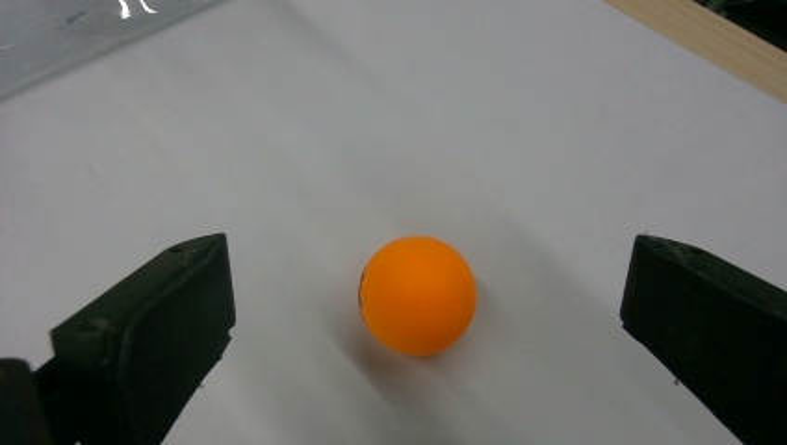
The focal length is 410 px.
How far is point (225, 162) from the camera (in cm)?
18.2
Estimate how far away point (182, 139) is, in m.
0.186
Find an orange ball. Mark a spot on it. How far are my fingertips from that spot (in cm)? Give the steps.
Where the fingertips would meet: pixel (424, 245), depth ≈ 11.2 cm
Orange ball: pixel (416, 290), depth ≈ 12.2 cm
Ahead = object depth − fingertip depth = 12.2 − 11.2 = 1.0 cm
Right of the fingertips ≈ -0.2 cm
Down from the fingertips ≈ 1.4 cm
Distance = √(ahead² + right² + down²) = √(1.0² + (-0.2)² + 1.4²) = 1.7 cm
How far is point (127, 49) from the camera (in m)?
0.211
